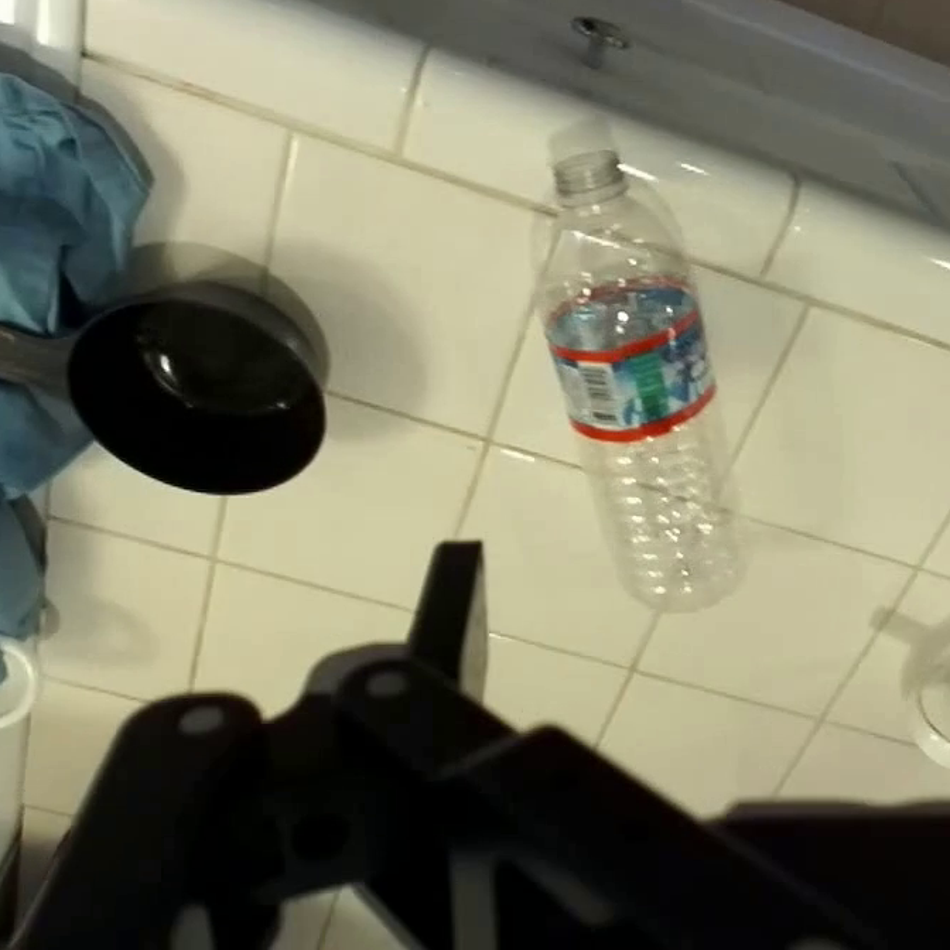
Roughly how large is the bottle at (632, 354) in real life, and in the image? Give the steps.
True size: about 22.7 cm
Edges: (564, 128), (708, 606)
Size in pixels = sqrt((708 - 564)^2 + (606 - 128)^2) = 499 px
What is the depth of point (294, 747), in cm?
11.1
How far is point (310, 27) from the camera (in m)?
0.39
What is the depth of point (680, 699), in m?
0.57
